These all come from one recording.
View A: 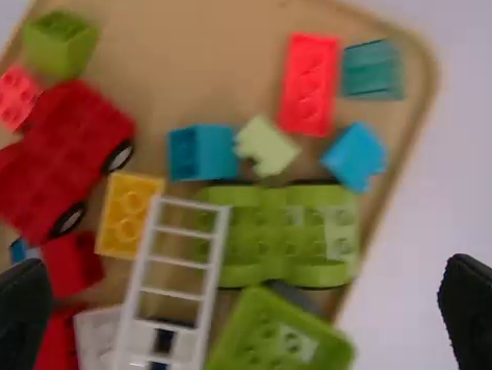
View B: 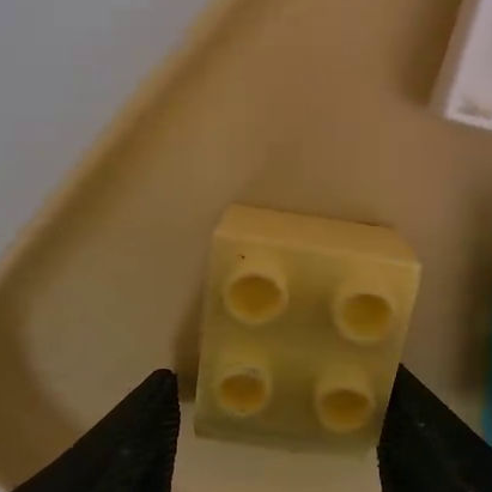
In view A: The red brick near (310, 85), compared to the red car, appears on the right side in the image.
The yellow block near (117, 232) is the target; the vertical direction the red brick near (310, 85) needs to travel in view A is down.
